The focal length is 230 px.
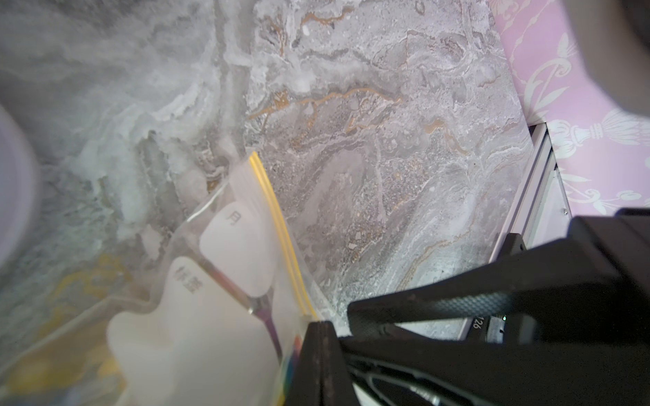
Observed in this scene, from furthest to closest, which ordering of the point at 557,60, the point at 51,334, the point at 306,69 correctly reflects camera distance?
the point at 557,60 > the point at 306,69 > the point at 51,334

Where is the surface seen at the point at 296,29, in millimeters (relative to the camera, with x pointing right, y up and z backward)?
(-16, 89, -126)

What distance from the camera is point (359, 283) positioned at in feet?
0.467

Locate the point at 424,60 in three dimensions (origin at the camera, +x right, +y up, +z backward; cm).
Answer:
(8.2, 11.0, -19.2)

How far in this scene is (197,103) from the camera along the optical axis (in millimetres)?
97

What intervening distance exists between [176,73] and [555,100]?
47.6 centimetres

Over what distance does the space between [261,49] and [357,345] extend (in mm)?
129

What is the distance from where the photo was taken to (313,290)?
12.4 centimetres

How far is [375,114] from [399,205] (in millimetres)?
61

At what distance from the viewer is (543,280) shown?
6.5cm

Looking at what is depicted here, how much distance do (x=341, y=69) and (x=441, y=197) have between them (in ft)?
0.412

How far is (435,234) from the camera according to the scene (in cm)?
18.9

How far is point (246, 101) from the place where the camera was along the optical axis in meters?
0.109

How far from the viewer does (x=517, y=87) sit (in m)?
0.359

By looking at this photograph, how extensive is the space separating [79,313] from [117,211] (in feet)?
0.107

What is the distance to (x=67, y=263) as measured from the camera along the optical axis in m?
0.074

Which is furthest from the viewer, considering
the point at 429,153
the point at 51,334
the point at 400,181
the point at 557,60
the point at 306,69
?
the point at 557,60

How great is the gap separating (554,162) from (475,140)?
26.2cm

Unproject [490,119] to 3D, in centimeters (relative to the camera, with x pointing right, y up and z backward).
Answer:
(18.0, 8.5, -25.5)

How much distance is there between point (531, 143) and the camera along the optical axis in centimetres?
32.5

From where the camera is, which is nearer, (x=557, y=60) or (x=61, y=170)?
(x=61, y=170)

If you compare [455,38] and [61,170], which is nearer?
[61,170]
